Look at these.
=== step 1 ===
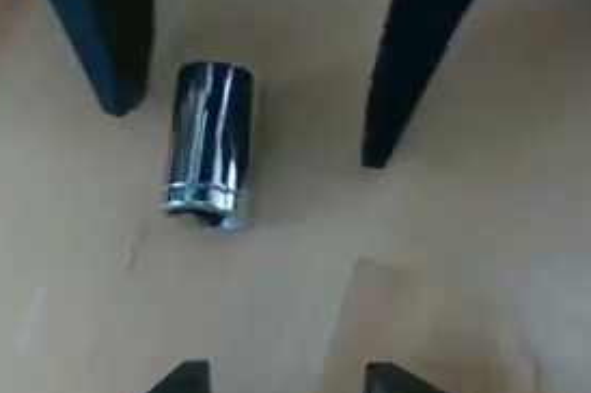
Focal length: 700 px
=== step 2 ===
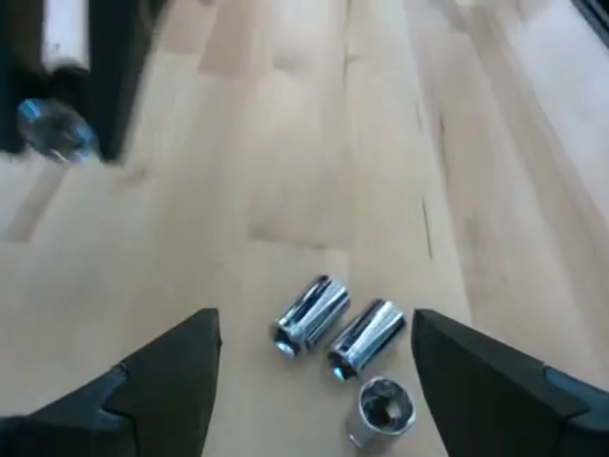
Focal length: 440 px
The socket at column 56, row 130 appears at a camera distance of 0.106 m.
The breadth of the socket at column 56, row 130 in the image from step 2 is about 0.013 m.
